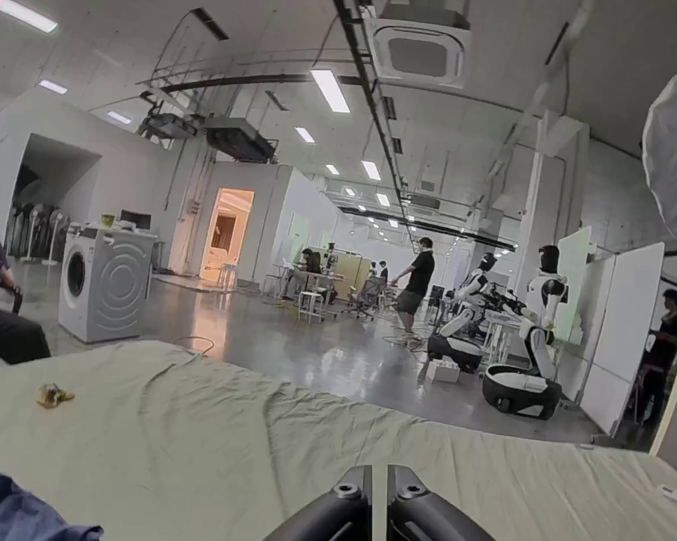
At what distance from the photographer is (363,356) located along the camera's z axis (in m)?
3.720

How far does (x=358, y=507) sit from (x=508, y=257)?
797.2 centimetres

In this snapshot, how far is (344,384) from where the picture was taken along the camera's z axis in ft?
8.633

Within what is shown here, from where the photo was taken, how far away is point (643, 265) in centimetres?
203.5

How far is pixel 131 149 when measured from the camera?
6.180 metres

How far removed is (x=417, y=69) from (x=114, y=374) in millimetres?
3813

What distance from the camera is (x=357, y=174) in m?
8.191

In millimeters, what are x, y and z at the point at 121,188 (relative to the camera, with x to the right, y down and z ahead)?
(-4771, -1976, 6153)

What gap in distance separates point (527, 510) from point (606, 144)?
7391 mm

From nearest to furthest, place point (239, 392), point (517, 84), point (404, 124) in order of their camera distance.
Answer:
1. point (239, 392)
2. point (517, 84)
3. point (404, 124)

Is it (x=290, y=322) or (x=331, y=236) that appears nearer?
(x=290, y=322)

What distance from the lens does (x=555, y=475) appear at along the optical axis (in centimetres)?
57.8

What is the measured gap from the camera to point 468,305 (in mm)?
3807

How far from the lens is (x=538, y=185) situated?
5413 mm

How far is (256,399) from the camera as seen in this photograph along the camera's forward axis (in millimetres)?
805

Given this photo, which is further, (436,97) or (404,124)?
(404,124)

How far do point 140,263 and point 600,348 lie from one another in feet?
14.189

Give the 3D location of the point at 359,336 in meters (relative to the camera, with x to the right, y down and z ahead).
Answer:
(0.311, 0.994, 4.861)

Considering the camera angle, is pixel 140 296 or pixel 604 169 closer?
pixel 140 296

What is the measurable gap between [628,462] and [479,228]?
7.293 metres

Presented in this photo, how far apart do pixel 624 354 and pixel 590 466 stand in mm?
2275

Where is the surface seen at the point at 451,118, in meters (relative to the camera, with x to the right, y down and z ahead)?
(2.344, -3.434, 6.466)

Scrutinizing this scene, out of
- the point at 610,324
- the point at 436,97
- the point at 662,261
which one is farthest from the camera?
the point at 436,97
